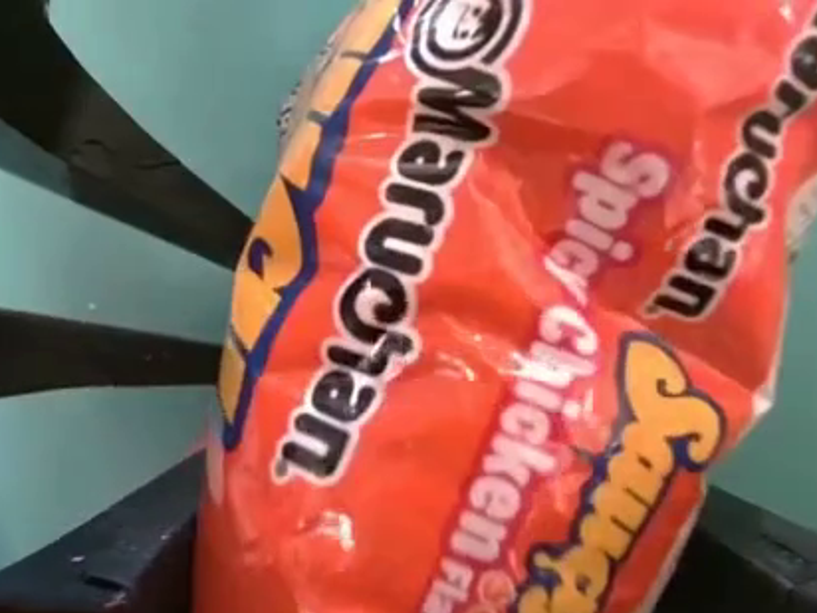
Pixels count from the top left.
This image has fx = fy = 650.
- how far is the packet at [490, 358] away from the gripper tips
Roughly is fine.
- 55 millimeters
